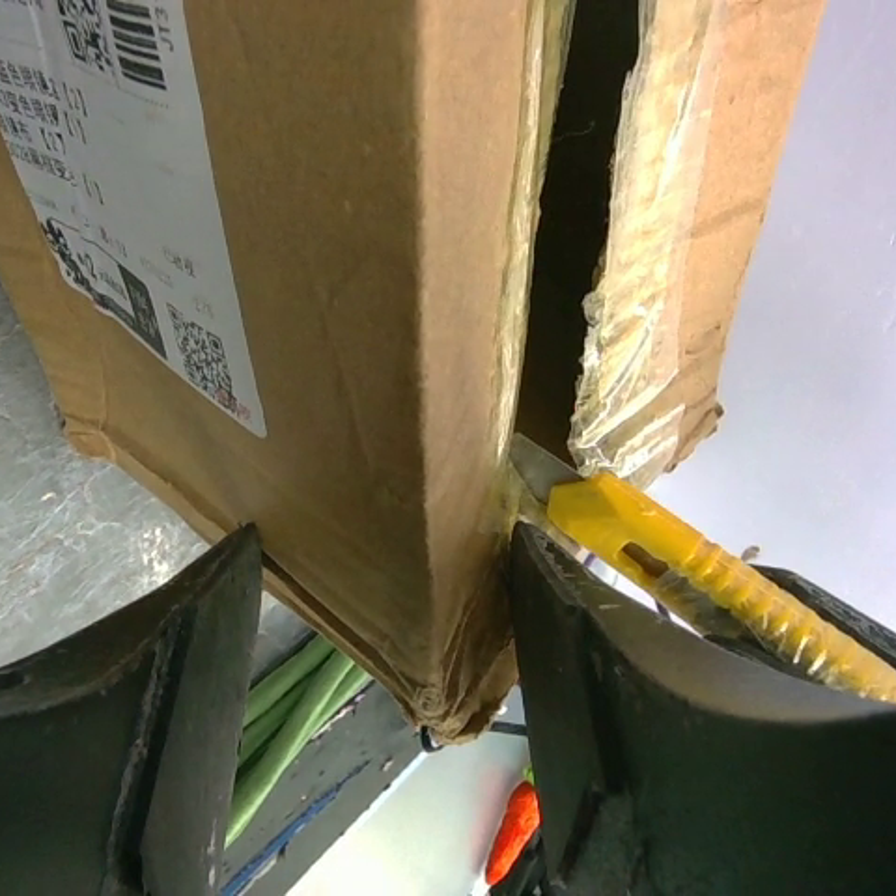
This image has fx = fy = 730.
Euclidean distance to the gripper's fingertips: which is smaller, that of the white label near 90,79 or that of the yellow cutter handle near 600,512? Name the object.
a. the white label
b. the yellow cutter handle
b
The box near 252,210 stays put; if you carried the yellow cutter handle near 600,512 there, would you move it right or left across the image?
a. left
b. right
a
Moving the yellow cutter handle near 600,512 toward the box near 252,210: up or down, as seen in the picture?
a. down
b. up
b
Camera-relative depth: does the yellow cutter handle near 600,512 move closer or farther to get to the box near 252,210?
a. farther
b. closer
b
